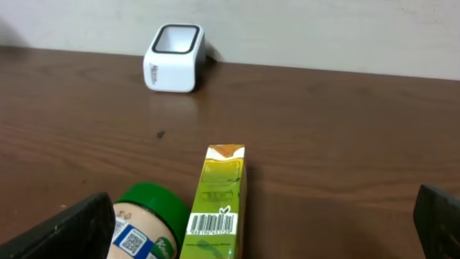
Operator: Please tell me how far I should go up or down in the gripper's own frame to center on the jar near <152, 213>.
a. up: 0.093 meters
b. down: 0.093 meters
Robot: b
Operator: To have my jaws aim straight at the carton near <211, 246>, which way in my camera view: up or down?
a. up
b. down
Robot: b
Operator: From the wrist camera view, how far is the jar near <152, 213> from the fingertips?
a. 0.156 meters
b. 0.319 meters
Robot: a
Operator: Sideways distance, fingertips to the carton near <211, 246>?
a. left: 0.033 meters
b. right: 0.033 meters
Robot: a
